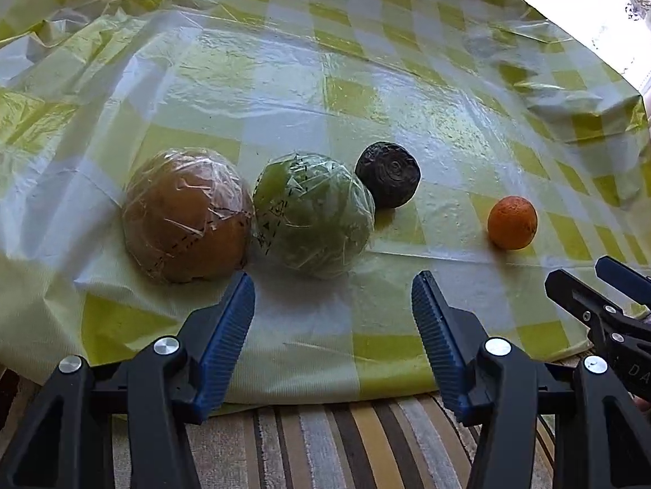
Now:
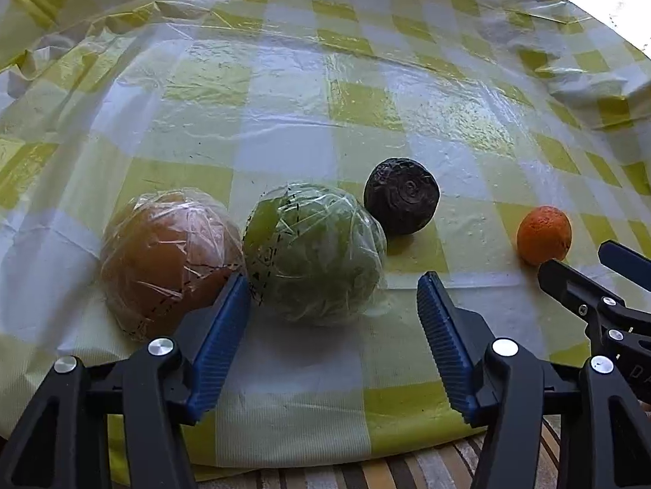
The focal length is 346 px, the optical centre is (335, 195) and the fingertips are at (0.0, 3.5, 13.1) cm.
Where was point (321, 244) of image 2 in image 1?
[325, 199]
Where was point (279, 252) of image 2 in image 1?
[290, 205]
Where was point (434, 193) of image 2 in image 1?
[416, 174]
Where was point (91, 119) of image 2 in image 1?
[113, 84]
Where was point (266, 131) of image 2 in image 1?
[269, 113]
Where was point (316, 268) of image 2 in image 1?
[320, 219]
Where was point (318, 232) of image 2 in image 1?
[323, 190]
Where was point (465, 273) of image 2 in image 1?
[441, 248]
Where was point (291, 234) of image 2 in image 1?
[300, 190]
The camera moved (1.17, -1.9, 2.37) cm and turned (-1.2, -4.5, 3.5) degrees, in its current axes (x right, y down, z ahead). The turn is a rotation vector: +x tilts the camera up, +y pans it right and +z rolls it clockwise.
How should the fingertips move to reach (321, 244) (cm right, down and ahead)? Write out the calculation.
Same point in image 1: (325, 199)
Lens distortion: small
Without the rotation = (325, 199) rotated by (1.2, 4.5, -3.5) degrees = (352, 192)
Disparity in y = 192 - 244 = -52 px
Pixels from centre = 192 - 195 = -3 px
Depth = (focal length * move down - pixels from centre * move ahead) / disparity = (346 * (-1.9) - (-3) * 2.37) / (-52) = (-657.4 - (-7.11)) / (-52) = -650.29 / (-52) = 12.5 cm
Right of the camera = (x - centre x) * depth / focal length = (321 - 335) * 12.5 / 346 = -0.5 cm
Down from the camera = (y - centre y) * depth / focal length = (244 - 195) * 12.5 / 346 = 1.8 cm
Offset = (right, down, depth) - fingertips = (-0.5, 1.8, 12.5) - (0.0, 3.5, 13.1) = (-0.5, -1.7, -0.6) cm
Between the fingers? maybe
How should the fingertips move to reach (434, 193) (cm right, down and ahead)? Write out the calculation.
Same point in image 1: (416, 174)
Lens distortion: small
Without the rotation = (416, 174) rotated by (1.2, 4.5, -3.5) degrees = (444, 160)
Disparity in y = 160 - 193 = -33 px
Pixels from centre = 160 - 195 = -35 px
Depth = (focal length * move down - pixels from centre * move ahead) / disparity = (346 * (-1.9) - (-35) * 2.37) / (-33) = (-657.4 - (-82.95)) / (-33) = -574.45 / (-33) = 17.4 cm
Right of the camera ≈ 5.2 cm
Down from the camera ≈ -0.1 cm
Offset = (right, down, depth) - fingertips = (5.2, -0.1, 17.4) - (0.0, 3.5, 13.1) = (5.2, -3.6, 4.3) cm
Between the fingers? no
